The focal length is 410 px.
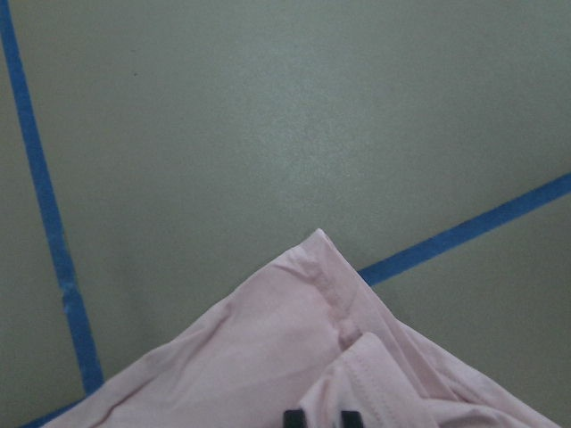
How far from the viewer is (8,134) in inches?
10.29

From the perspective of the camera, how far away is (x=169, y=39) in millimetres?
287

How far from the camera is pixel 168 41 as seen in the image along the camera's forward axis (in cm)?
28.7

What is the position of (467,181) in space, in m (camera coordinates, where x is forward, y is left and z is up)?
(0.233, -0.102, 0.018)

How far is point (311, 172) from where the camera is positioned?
239 mm

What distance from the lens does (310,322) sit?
20.2 centimetres

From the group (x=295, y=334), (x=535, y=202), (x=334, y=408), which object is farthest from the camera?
(x=535, y=202)

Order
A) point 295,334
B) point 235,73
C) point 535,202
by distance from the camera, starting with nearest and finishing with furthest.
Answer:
point 295,334 → point 535,202 → point 235,73

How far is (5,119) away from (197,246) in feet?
0.53

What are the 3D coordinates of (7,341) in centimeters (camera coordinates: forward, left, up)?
(20.8, 14.1, -6.6)

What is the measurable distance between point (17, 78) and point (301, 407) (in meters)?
0.28

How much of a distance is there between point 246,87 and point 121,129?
0.273ft

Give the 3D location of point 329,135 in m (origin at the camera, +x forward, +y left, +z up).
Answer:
(0.250, -0.026, 0.046)

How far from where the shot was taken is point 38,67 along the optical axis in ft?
0.93

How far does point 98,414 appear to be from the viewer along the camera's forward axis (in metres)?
0.19

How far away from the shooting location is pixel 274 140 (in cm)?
25.0

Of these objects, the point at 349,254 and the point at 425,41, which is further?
the point at 425,41

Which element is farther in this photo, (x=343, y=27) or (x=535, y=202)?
(x=343, y=27)

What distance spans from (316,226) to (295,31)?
146 mm

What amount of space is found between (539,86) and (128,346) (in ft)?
0.93

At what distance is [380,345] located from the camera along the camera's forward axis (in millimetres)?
191

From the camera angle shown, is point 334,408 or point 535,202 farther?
point 535,202
